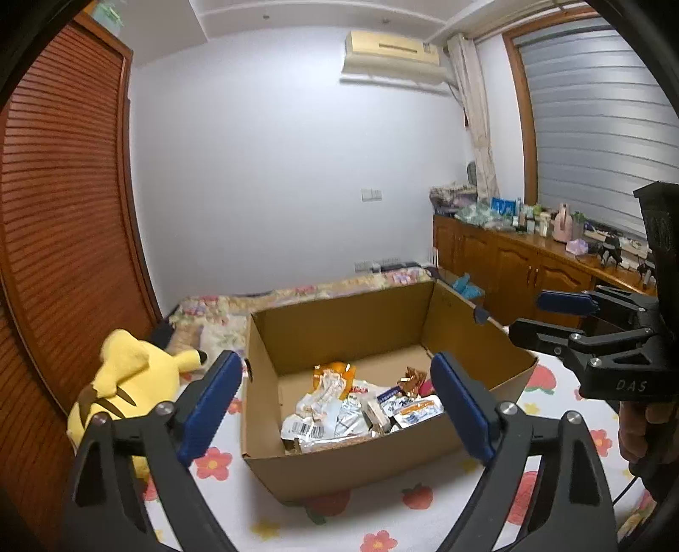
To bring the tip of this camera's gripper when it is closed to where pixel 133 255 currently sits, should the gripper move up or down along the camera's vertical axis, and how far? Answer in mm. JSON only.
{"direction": "up", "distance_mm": 148}

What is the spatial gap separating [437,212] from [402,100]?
104.1 centimetres

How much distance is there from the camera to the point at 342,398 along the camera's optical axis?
344 millimetres

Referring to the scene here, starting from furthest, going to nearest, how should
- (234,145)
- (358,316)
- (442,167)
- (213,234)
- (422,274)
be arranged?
(442,167)
(213,234)
(234,145)
(422,274)
(358,316)

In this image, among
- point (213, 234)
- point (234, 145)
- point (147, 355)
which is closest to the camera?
point (147, 355)

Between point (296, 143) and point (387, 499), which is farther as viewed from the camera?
point (296, 143)

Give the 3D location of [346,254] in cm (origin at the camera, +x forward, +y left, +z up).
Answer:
(216.3, -7.1, 23.0)

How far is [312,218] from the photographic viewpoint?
198.7 cm

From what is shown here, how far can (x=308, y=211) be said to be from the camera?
195.9cm

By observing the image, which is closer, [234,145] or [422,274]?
[422,274]

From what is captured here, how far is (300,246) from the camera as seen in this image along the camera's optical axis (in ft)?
6.722

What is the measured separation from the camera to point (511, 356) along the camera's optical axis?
0.831ft

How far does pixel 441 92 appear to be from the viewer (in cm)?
177.1

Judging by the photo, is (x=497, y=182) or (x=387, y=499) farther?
(x=497, y=182)

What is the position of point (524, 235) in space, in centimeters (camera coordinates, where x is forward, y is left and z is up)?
(135.8, -121.8, 30.1)

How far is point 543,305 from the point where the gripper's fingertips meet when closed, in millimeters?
185

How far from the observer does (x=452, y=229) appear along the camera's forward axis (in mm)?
1950

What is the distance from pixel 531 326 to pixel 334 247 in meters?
2.015

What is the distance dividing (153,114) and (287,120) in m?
1.128

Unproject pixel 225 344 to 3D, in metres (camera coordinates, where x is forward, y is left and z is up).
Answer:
(0.946, 0.445, -0.247)

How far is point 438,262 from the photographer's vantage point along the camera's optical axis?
223.8 centimetres

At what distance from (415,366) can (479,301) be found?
1541mm

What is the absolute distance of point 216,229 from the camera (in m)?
1.838

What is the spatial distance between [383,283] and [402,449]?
1.216 meters

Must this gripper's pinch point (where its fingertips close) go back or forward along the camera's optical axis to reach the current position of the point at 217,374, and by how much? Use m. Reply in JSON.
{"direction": "back", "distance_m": 0.038}

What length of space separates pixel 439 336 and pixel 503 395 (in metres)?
0.192

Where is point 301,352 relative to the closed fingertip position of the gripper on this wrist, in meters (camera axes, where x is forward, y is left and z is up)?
(0.271, 0.058, -0.077)
